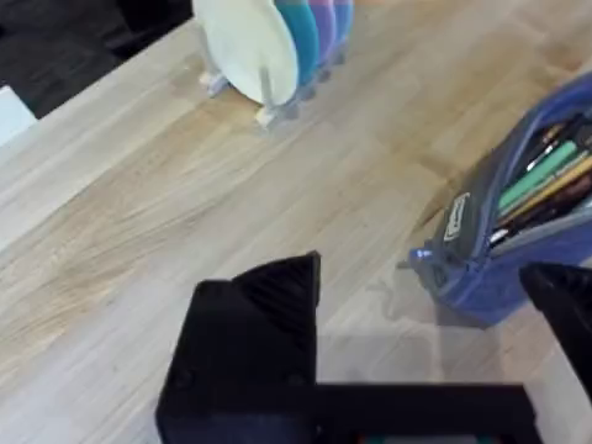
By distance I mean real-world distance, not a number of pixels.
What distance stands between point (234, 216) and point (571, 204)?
27.5cm

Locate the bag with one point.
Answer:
[511,267]

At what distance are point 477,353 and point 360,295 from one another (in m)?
0.10

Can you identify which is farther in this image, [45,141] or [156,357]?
[45,141]

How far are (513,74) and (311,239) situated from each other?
265 mm

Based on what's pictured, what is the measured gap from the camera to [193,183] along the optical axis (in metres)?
0.40

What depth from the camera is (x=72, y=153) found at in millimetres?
414

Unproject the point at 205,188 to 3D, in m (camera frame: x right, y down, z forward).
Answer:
(-0.079, -0.029, 0.397)

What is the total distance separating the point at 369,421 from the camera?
0.300 ft

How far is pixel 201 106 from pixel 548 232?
313 millimetres

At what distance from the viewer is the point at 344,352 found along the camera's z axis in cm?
34.1

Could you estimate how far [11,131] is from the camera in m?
0.63

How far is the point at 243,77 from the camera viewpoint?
0.40 metres

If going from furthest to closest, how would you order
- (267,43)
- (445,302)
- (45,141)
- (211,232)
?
(45,141), (211,232), (267,43), (445,302)

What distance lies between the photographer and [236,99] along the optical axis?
430 millimetres

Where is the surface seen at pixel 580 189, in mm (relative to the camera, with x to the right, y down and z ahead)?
(229, -26, 350)

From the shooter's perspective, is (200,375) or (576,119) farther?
(576,119)

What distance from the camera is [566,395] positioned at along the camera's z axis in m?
0.32
